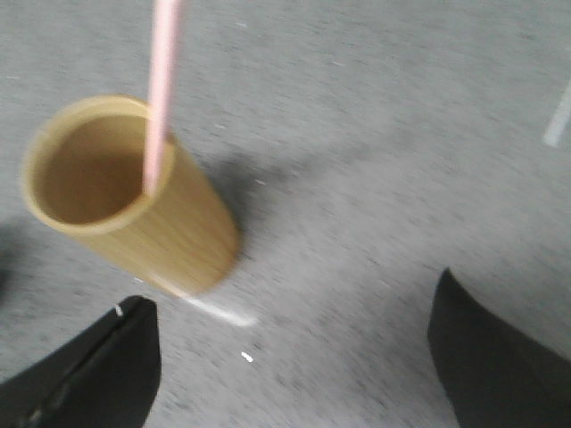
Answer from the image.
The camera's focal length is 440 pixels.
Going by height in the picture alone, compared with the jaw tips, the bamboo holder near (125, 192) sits higher.
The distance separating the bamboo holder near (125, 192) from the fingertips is 21.5 cm.
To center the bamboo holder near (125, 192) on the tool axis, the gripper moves 11.0 cm left and 2.6 cm down.
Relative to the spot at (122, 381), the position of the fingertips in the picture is higher.
